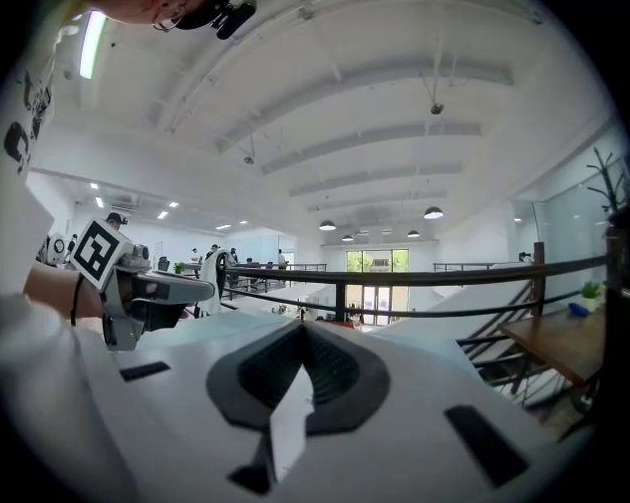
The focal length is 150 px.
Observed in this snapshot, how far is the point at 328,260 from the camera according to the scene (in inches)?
259.16

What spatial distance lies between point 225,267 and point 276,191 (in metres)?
4.13

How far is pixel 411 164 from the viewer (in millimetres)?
3557

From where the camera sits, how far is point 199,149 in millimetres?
2462

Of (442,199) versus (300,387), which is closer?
(300,387)

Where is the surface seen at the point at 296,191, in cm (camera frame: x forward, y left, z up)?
(516.3, 65.6, 214.9)

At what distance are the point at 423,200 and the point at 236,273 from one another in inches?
242.89

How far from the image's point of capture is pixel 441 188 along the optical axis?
4157mm

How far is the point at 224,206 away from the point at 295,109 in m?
2.58

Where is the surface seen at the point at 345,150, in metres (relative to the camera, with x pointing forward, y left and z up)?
(3.303, -0.770, 2.500)

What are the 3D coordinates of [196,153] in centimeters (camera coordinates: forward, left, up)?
(244.6, 260.8, 216.8)

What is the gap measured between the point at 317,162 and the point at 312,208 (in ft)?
7.99

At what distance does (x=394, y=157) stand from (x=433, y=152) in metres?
1.03

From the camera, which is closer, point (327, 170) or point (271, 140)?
point (271, 140)

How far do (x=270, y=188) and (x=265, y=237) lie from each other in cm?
189.8

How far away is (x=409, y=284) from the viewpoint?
72.1 centimetres

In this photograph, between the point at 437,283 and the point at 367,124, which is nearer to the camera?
the point at 437,283

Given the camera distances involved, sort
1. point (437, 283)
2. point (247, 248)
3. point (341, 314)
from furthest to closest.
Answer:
point (247, 248) → point (341, 314) → point (437, 283)

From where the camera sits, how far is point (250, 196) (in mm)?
3815

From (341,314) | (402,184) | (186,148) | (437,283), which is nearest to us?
(437,283)

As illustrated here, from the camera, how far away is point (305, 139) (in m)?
2.98

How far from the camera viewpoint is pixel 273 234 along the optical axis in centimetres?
556.4

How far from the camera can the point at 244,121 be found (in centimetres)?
218.2
